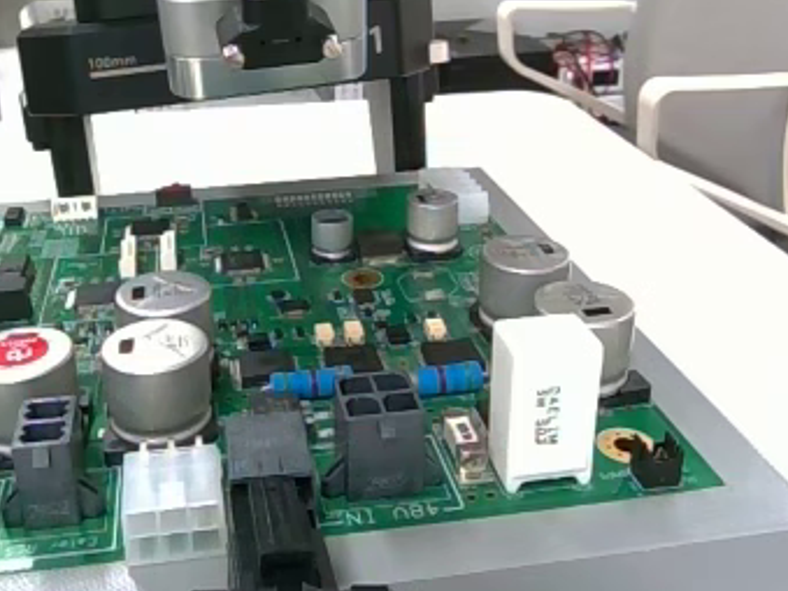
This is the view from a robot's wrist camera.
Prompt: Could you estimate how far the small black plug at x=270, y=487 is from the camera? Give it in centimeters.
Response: 13.3 cm

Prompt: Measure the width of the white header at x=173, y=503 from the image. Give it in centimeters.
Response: 1.5 cm

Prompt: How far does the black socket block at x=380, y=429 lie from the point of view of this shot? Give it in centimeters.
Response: 14.8 cm

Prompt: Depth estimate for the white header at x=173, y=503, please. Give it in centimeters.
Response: 13.7 cm

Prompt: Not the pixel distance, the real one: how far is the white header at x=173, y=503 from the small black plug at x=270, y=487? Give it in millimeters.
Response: 16 mm

